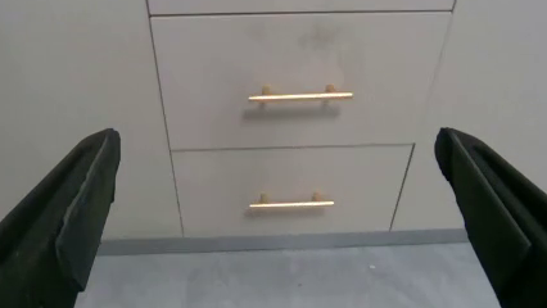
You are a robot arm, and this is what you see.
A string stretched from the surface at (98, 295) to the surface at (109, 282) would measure 0.030 m.
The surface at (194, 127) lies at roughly 0.674 m from the camera.
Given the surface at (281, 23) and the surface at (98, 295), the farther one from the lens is the surface at (98, 295).
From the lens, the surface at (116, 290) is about 0.783 m away.
